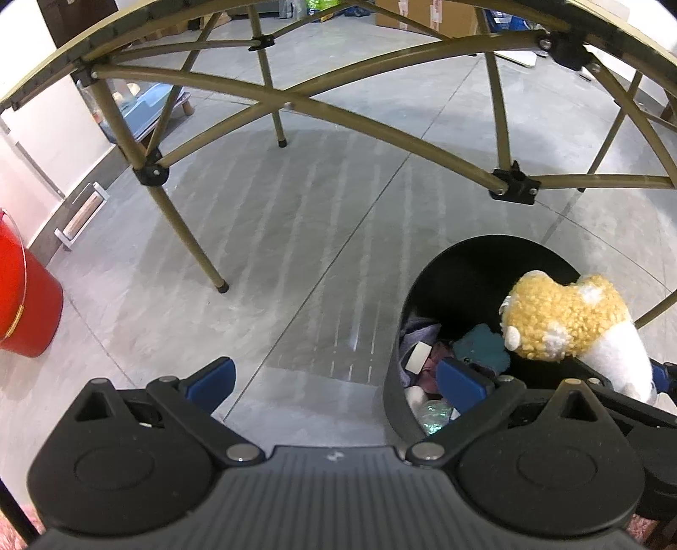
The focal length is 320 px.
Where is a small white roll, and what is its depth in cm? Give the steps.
Position in the image: (416, 356)
Opposite edges: (411, 372), (425, 343)
Size in pixels = sqrt((425 - 411)^2 + (372 - 343)^2) = 32 px
Physical size: about 4.6 cm
Distance = focal length * physical size / size in pixels = 320 * 4.6 / 32 = 46.0 cm
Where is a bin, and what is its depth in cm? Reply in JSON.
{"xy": [444, 275], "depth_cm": 31.0}
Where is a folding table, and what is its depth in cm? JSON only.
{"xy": [296, 106], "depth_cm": 21.6}
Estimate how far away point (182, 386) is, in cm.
9.5
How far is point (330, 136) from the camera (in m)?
0.780
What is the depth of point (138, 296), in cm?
59.6
